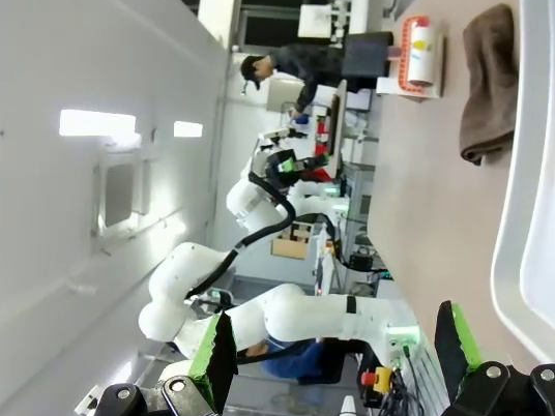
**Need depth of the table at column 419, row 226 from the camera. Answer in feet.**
2.0 ft

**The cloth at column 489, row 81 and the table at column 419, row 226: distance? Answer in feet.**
1.0 ft

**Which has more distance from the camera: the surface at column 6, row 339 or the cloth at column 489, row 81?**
the surface at column 6, row 339

